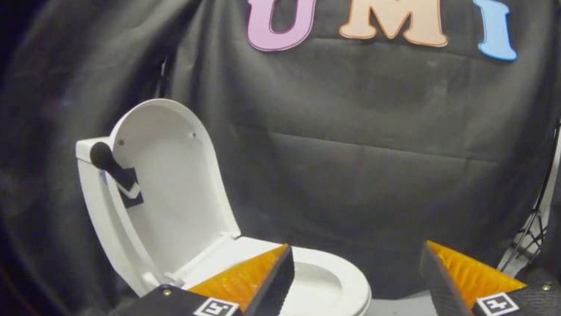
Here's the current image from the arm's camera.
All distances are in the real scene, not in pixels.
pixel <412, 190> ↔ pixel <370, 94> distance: 374mm
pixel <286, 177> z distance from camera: 844mm
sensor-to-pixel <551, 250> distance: 403mm
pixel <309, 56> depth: 762mm
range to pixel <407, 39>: 610mm
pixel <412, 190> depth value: 669mm
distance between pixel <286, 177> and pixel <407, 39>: 666mm
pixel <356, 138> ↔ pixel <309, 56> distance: 360mm
